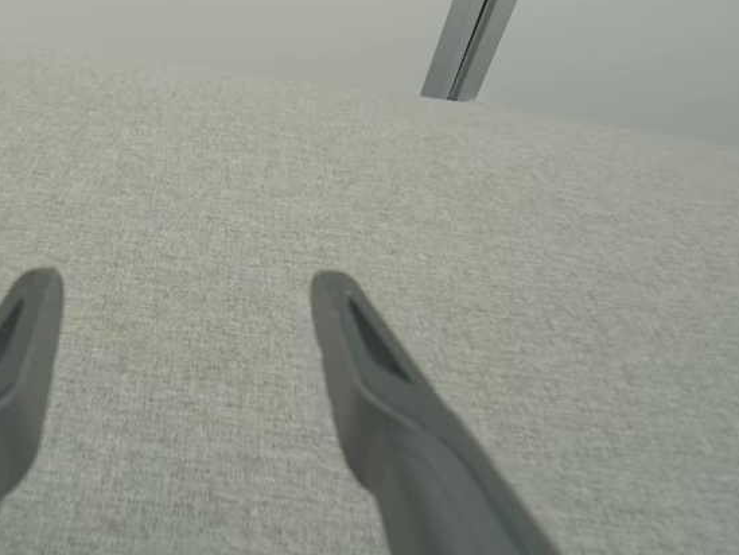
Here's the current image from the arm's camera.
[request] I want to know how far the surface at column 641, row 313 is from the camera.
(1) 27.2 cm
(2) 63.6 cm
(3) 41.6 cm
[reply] (1) 27.2 cm
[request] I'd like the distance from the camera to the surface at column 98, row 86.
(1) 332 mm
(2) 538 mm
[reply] (1) 332 mm
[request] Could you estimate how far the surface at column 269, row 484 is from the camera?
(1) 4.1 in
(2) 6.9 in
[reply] (2) 6.9 in
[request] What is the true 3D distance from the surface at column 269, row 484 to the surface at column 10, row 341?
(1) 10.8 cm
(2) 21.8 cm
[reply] (1) 10.8 cm
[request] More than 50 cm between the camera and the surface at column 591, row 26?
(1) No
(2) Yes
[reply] (2) Yes
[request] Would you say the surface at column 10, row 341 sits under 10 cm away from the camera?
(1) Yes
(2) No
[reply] (1) Yes
